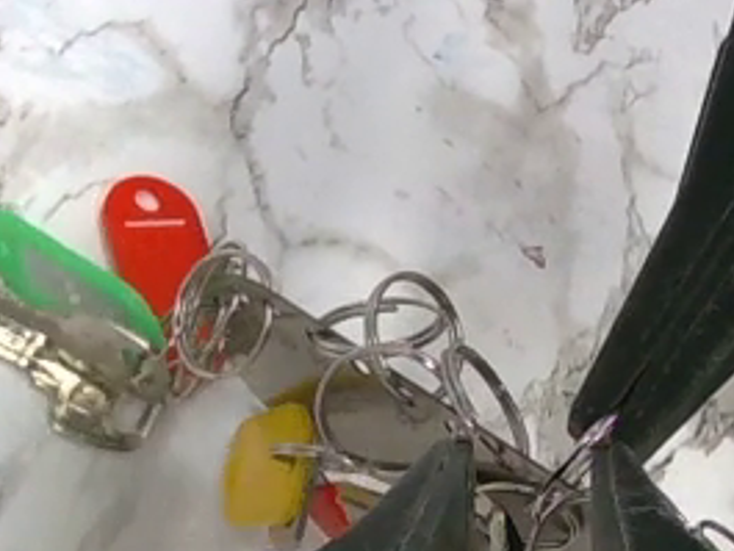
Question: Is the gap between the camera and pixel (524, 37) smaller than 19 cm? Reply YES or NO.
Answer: NO

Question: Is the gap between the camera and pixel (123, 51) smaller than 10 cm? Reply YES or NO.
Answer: NO

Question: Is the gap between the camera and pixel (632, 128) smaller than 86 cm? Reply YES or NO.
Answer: YES

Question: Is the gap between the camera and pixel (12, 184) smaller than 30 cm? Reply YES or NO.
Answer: YES

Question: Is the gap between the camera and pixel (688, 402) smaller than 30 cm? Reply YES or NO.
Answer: YES

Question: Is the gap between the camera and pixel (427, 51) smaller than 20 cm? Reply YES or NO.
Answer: NO

